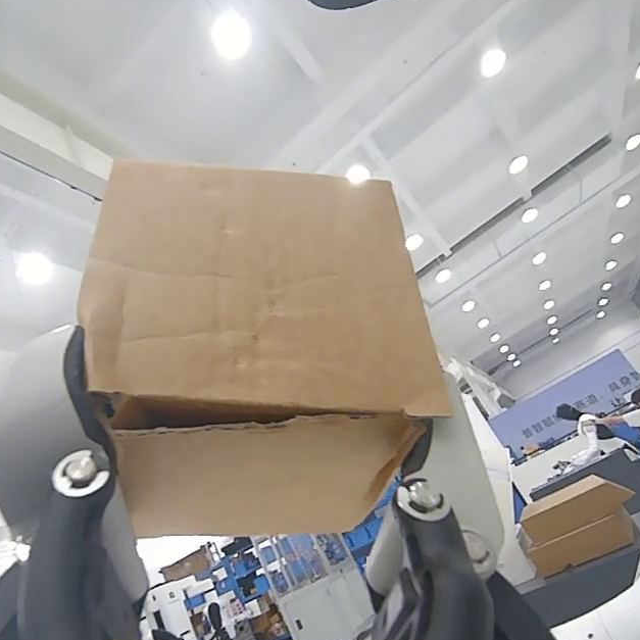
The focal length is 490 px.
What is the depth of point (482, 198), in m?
7.555
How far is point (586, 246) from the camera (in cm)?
824.8
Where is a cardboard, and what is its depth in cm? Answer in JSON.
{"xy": [261, 352], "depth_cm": 10.6}
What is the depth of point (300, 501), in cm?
13.6
